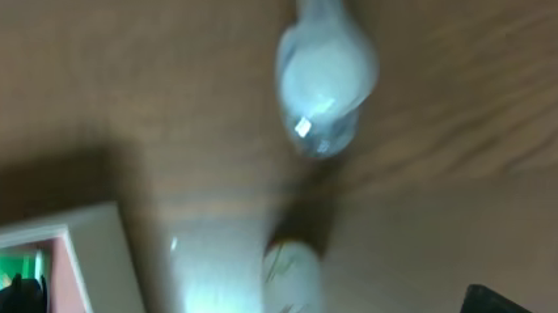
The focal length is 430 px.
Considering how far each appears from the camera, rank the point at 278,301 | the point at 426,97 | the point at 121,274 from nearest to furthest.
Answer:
the point at 278,301 < the point at 121,274 < the point at 426,97

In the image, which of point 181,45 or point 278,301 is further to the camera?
point 181,45

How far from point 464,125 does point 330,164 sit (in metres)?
0.112

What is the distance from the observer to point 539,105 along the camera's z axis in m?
0.353

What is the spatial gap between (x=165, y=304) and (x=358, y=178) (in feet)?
0.647

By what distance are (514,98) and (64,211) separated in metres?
0.384

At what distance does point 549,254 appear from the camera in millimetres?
362

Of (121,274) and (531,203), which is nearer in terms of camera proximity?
(121,274)

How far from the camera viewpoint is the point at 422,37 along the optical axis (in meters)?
0.347

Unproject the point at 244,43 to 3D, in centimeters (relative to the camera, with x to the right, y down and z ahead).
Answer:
(-2.9, -9.2, 34.6)

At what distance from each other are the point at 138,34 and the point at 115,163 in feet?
0.356

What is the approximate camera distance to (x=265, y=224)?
0.357m

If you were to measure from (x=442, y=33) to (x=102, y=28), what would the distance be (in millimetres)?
275

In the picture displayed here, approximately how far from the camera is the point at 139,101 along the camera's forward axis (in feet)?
1.142

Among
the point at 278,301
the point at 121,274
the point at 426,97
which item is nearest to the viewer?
the point at 278,301

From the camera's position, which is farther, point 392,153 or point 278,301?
point 392,153

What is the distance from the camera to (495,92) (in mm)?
351

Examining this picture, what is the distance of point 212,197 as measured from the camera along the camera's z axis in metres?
0.355

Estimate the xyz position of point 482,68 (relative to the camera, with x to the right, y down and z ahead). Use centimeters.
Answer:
(16.2, -7.0, 35.0)

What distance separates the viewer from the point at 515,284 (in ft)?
1.193

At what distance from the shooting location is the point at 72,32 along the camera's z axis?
342 millimetres

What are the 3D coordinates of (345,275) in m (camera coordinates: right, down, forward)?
(0.055, 0.100, 0.362)
